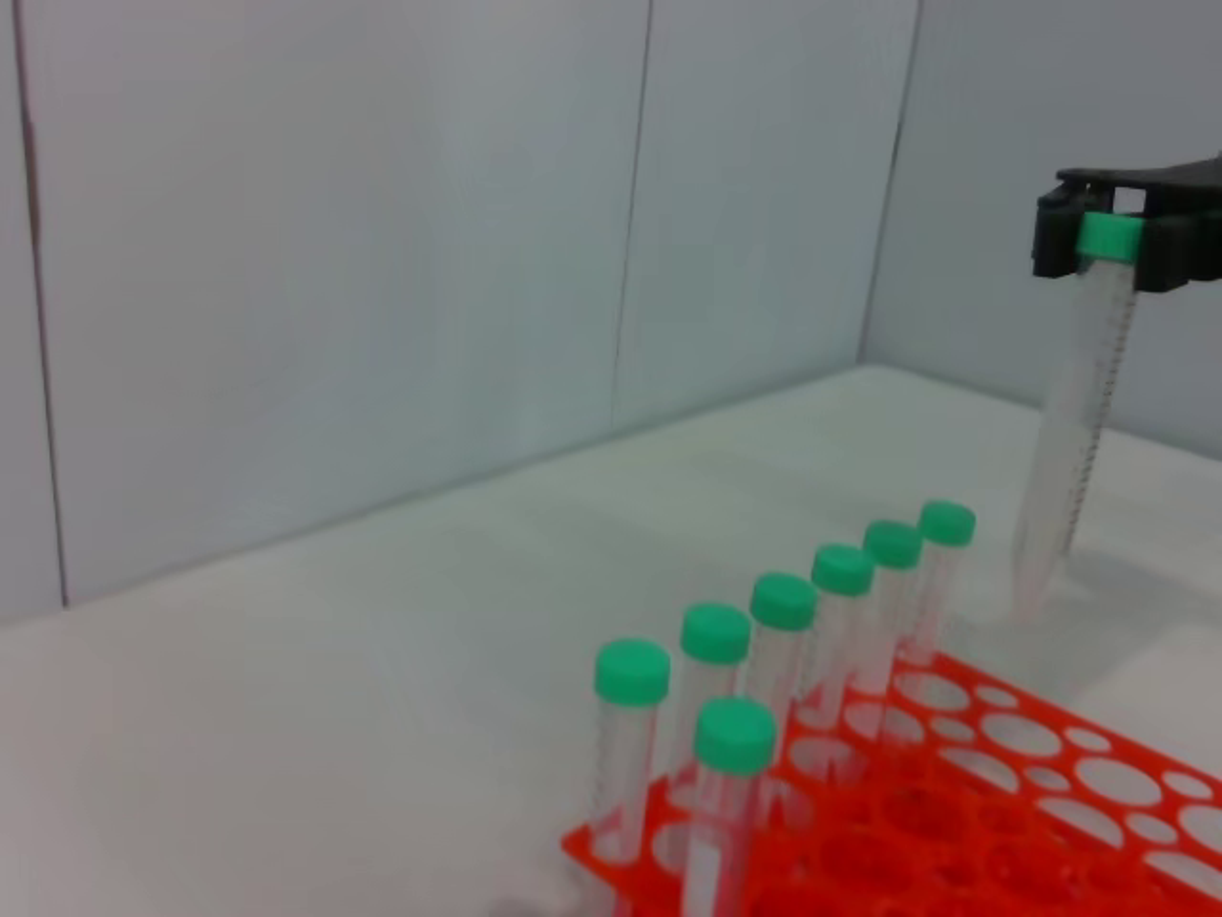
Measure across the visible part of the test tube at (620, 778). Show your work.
Real size ≈ 6.8 cm
Opposite edges: (611, 862), (636, 641)
Apparent size = √((636 - 611)² + (862 - 641)²) = 222 px
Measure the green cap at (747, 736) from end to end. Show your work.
Real size ≈ 2.1 cm
Opposite edges: (695, 736), (776, 736)
Apparent size = 776 - 695 = 81 px
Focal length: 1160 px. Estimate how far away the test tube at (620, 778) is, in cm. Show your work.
Depth = focal length · real size / apparent size = 1160 · 6.8 / 222 = 35.5 cm
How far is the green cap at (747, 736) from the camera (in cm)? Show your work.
Depth = focal length · real size / apparent size = 1160 · 2.1 / 81 = 30.1 cm
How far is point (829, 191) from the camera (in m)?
0.978
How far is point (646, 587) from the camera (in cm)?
63.1
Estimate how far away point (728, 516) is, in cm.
73.3
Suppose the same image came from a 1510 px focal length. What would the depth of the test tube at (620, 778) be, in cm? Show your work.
Depth = focal length · real size / apparent size = 1510 · 6.8 / 222 = 46.3 cm
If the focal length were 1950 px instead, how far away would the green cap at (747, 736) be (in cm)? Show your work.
Depth = focal length · real size / apparent size = 1950 · 2.1 / 81 = 50.6 cm
